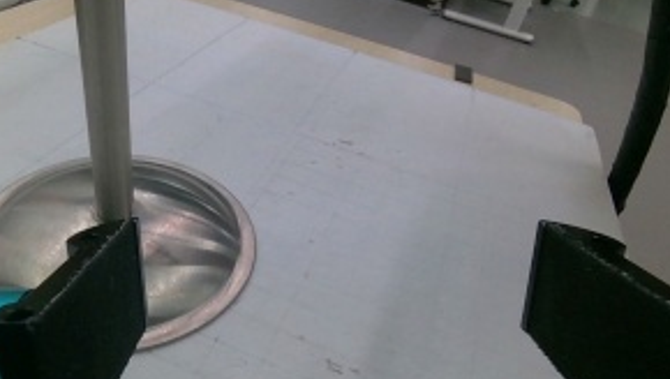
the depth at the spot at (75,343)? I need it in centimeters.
Looks like 6.9 centimeters.
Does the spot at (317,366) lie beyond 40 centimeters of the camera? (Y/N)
N
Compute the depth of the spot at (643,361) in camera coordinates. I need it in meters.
I'd say 0.073 meters.
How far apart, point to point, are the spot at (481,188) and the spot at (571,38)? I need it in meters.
Around 3.210 meters, point to point.
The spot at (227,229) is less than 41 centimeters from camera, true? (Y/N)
Y
